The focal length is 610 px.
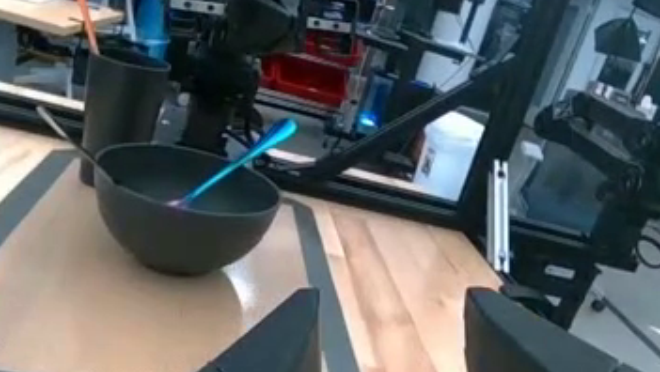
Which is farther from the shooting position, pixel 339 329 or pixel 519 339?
pixel 339 329

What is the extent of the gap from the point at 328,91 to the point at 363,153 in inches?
173.43

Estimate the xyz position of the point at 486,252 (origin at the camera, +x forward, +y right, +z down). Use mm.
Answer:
(773, 200, 86)

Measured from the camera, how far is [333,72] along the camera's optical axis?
5.07 meters

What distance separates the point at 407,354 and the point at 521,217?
18.74 inches

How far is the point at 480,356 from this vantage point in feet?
0.30

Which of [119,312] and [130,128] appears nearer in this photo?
[119,312]

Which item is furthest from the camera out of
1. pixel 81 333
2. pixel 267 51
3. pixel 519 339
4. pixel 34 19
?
pixel 34 19

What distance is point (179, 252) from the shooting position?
1.475 feet

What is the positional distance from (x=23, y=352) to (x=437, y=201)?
1.972 feet

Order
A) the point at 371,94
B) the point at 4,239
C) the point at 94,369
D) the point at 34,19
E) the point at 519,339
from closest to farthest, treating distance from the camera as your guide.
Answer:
the point at 519,339 < the point at 94,369 < the point at 4,239 < the point at 34,19 < the point at 371,94

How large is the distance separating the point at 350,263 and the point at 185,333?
231mm

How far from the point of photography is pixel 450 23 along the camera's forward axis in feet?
14.76

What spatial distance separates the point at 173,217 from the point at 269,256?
0.526 feet

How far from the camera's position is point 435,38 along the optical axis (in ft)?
14.59

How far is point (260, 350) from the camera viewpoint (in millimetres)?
79

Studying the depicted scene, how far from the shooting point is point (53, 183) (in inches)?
23.31

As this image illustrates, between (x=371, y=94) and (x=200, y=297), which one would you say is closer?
(x=200, y=297)

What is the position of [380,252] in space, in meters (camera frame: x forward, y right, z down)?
(0.666, 0.056, 0.074)

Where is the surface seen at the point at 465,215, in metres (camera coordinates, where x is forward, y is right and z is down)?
(0.817, 0.182, 0.040)

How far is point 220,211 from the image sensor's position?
555 millimetres

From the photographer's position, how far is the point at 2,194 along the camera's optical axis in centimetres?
54.1

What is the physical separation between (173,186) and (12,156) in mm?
195
